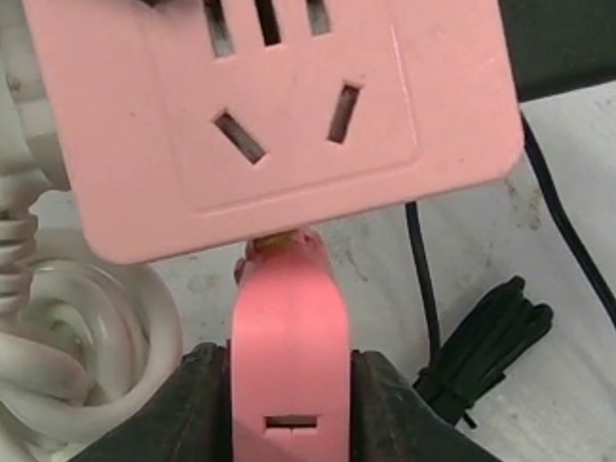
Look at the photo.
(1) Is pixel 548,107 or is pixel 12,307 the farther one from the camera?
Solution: Pixel 548,107.
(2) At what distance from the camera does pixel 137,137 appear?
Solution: 104 millimetres.
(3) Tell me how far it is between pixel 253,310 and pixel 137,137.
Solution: 28 millimetres.
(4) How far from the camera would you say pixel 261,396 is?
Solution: 113 millimetres.
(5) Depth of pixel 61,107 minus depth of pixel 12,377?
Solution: -42 millimetres.
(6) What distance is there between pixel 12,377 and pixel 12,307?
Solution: 13 millimetres.
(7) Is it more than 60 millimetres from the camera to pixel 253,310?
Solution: Yep.
